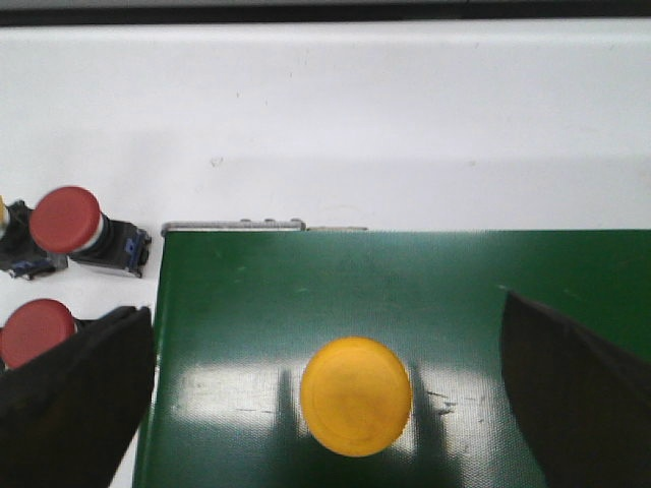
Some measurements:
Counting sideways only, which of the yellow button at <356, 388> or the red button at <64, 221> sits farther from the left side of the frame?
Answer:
The yellow button.
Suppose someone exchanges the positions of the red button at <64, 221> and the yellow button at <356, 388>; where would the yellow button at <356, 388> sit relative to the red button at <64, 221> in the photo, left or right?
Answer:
Left.
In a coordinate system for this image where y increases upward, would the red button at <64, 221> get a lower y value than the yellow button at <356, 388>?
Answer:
No.
